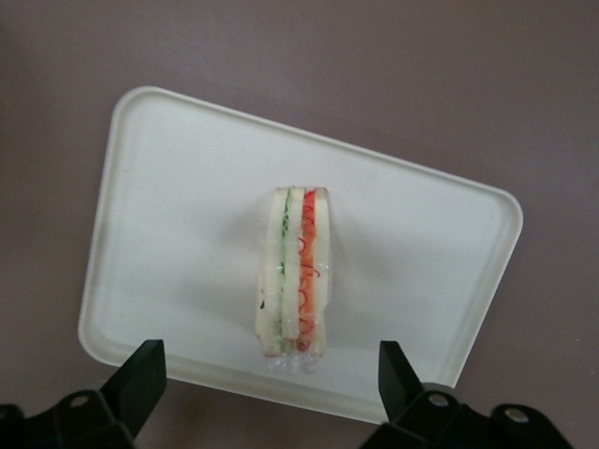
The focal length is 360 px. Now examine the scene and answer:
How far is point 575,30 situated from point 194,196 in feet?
1.185

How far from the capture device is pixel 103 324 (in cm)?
35.4

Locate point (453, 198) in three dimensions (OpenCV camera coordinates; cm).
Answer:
(14.2, -2.9, 33.9)

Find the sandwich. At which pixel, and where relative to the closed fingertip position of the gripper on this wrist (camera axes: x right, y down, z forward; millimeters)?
(295, 271), offset (7, -20, 117)

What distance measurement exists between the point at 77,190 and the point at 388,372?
31.9 cm

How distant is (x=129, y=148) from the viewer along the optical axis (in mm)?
318

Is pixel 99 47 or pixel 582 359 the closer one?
pixel 99 47

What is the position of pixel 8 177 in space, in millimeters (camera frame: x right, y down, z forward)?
(-262, -47, 323)

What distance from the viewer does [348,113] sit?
1.050 feet

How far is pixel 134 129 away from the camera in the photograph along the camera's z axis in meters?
0.315

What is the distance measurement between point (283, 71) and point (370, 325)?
25.3 cm

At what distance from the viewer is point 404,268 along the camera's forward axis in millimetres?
352

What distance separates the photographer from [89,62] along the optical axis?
30.5 centimetres

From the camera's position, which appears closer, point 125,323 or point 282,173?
point 282,173

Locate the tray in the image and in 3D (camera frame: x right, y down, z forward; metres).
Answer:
(179, 235), at (-0.114, 0.006, 0.337)

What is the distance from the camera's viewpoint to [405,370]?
4.76 inches

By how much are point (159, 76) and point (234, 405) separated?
329mm

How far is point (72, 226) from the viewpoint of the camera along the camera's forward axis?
0.334m
